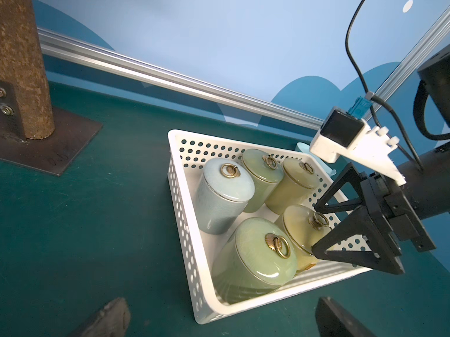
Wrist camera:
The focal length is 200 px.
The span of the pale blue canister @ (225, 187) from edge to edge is 6.9 centimeters.
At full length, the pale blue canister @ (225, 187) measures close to 10.6 centimeters.
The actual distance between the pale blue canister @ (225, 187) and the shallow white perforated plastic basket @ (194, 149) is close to 11.6 centimeters.
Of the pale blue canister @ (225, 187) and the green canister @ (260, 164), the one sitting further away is the green canister.
